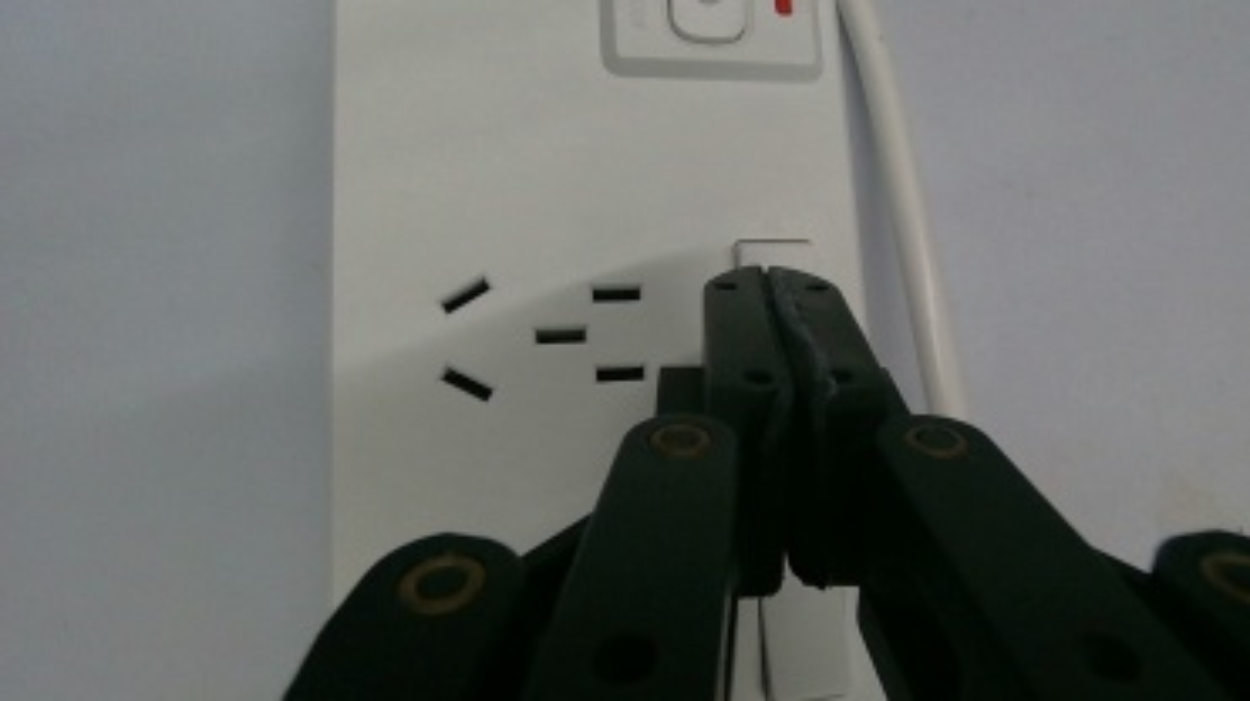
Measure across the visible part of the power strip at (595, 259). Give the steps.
True size ≈ 8.4 cm
Edge pixels: (335, 259), (857, 259)
Apparent size = 857 − 335 = 522 px
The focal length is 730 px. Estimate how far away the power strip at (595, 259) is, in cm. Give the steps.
Depth = focal length × true size ÷ apparent size = 730 × 8.4 ÷ 522 = 11.7 cm
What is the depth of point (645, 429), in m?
0.075
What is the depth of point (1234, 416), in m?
0.165
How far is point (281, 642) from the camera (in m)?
0.123
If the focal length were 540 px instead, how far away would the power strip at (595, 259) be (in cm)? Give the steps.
Depth = focal length × true size ÷ apparent size = 540 × 8.4 ÷ 522 = 8.7 cm
